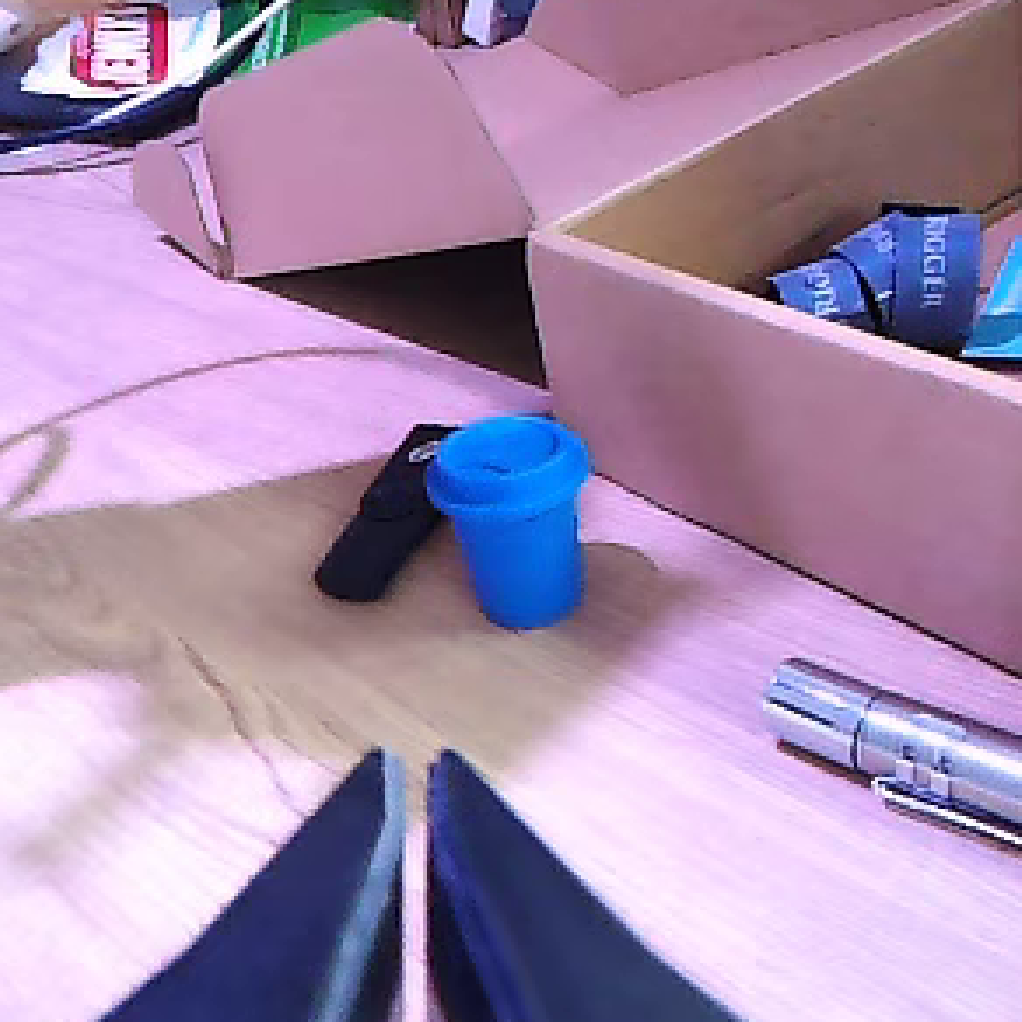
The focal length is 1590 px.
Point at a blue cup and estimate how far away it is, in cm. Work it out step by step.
Location: (509, 477)
Endpoints: (509, 418), (509, 624)
Size in pixels = 624 - 418 = 206 px
True size: about 4.9 cm
Depth = focal length * true size / size in pixels = 1590 * 4.9 / 206 = 37.8 cm
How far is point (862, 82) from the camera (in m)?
0.454
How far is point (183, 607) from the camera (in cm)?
41.2
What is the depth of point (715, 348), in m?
0.357
